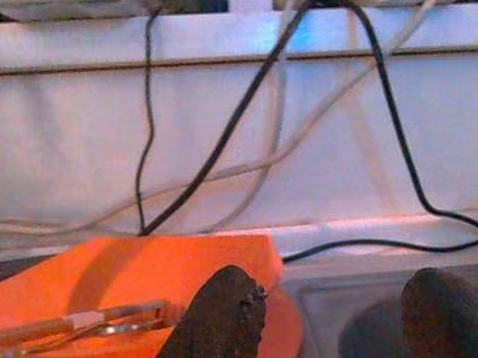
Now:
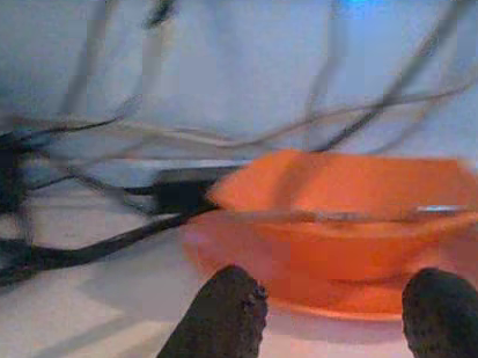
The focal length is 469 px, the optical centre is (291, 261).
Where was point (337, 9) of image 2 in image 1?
[149, 91]
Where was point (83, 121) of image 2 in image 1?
out of view
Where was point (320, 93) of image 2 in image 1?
[146, 172]
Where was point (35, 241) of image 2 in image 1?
out of view
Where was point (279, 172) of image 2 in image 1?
[86, 263]
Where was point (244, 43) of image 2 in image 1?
[59, 129]
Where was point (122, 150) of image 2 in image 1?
out of view
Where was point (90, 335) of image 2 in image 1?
out of view
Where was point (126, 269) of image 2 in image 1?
out of view
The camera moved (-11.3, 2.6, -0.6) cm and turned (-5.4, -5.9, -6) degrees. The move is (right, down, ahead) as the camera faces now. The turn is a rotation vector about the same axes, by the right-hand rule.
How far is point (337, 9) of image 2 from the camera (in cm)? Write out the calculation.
Match in image 1: (149, 91)
Lens distortion: small
Without the rotation = (149, 91) rotated by (5.4, 5.9, 6) degrees = (217, 32)
Disparity in x = 217 - 337 = -120 px
Pixels from centre = 217 - 291 = -74 px
Depth = (focal length * move right - pixels from centre * move ahead) / disparity = (469 * (-11.3) - (-74) * (-0.6)) / (-120) = (-5299.7 - 44.4) / (-120) = -5344.1 / (-120) = 44.5 cm
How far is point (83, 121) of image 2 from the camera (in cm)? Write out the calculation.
Match in image 1: out of view, so can't triangulate
Estimated depth: about 49.0 cm
